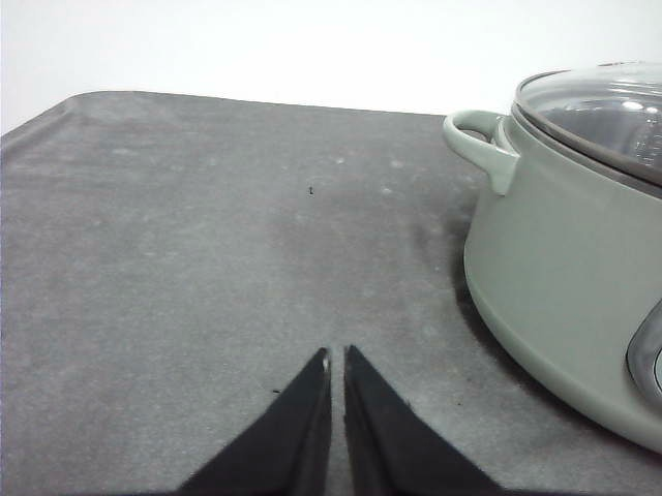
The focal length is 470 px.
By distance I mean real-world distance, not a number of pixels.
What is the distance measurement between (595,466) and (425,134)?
1.619 ft

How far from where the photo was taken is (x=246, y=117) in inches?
25.97

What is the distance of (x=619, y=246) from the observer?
0.199 meters

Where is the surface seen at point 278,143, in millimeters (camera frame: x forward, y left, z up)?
(584, 82, 130)

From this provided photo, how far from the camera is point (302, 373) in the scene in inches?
4.34

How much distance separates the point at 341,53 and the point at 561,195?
541 mm

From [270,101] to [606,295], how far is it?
2.016 ft

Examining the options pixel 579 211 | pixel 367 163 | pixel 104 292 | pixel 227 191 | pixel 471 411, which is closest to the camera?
pixel 579 211

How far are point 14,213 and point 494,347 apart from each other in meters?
0.397

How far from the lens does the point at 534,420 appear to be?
257mm

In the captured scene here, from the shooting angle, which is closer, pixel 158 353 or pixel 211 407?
pixel 211 407

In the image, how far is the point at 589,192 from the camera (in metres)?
0.206

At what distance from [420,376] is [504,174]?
4.94 inches

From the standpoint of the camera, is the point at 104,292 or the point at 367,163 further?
the point at 367,163

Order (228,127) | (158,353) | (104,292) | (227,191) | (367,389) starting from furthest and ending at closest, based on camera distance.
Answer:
(228,127), (227,191), (104,292), (158,353), (367,389)

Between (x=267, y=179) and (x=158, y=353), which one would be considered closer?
(x=158, y=353)

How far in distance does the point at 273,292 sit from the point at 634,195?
22.7 centimetres

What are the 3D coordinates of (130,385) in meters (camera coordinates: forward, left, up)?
(0.257, 0.116, -0.076)

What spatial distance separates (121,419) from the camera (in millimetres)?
240

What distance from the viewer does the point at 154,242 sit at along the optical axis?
1.231 ft

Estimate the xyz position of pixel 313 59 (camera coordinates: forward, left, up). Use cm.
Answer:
(68.8, 4.5, 27.5)

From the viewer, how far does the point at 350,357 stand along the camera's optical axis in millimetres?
119

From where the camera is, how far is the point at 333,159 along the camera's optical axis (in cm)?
55.0
